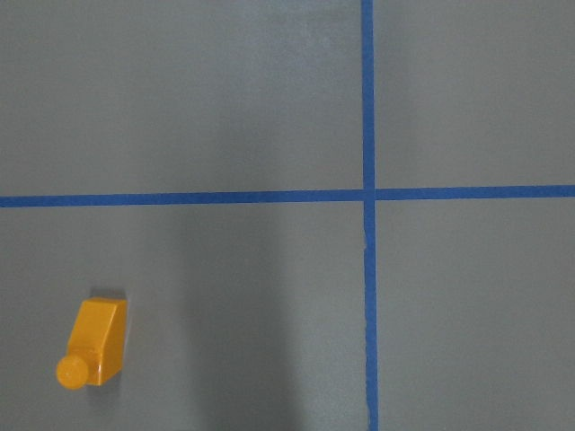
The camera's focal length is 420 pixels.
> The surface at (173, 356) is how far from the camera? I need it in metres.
0.369 metres
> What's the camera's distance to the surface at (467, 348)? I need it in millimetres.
353 millimetres
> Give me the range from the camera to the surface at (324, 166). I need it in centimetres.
36.1 centimetres
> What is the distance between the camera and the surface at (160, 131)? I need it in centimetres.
37.0 centimetres
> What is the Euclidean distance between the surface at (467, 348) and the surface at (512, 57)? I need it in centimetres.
25.0 centimetres
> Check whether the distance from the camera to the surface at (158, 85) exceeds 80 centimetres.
no
